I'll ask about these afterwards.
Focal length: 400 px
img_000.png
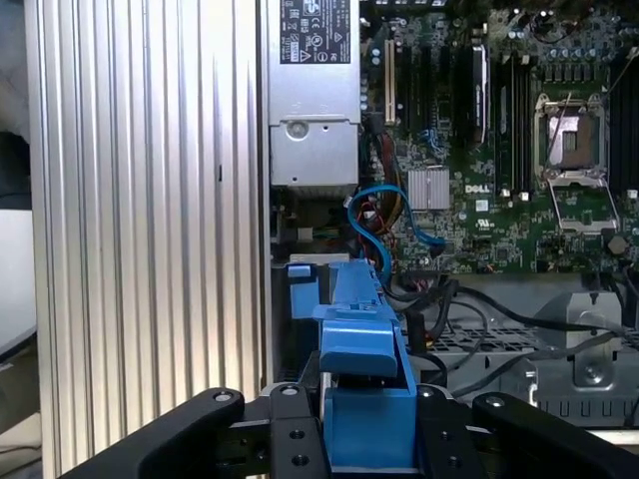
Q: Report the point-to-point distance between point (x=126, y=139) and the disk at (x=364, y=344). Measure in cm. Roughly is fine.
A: Somewhere around 43 cm.
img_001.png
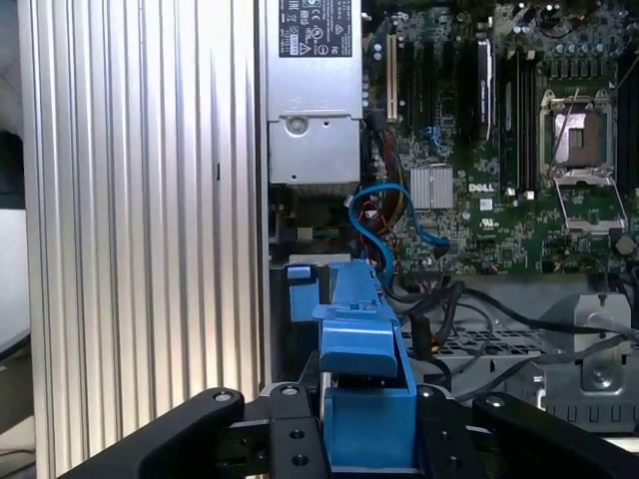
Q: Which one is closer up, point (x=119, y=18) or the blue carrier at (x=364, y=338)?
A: The blue carrier at (x=364, y=338) sits closer.
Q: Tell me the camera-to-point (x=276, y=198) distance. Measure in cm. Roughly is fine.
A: I'd estimate 30 cm.
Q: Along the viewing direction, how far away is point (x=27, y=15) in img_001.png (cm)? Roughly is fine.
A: I'd say 43 cm.
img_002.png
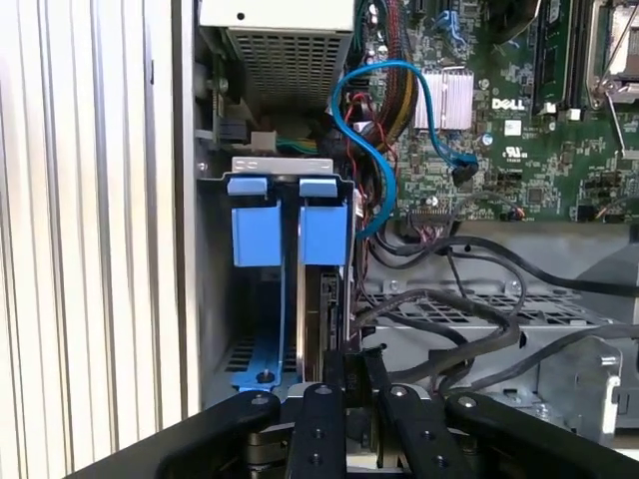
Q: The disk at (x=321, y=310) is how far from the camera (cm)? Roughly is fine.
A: It's about 19 cm away.
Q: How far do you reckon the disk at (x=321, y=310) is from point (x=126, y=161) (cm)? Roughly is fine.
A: roughly 22 cm
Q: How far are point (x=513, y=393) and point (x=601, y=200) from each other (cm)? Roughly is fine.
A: It comes to 19 cm.
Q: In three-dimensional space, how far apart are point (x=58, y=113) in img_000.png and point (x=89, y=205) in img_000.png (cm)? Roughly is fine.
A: Close to 11 cm.
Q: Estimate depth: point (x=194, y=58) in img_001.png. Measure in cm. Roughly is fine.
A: The camera is 43 cm from point (x=194, y=58) in img_001.png.
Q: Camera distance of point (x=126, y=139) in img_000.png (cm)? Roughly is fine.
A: The camera is 44 cm from point (x=126, y=139) in img_000.png.
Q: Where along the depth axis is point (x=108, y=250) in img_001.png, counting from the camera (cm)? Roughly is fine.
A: Roughly 43 cm.
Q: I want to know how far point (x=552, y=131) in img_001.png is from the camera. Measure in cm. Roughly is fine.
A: I'd say 41 cm.
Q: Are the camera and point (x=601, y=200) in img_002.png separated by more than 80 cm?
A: No.
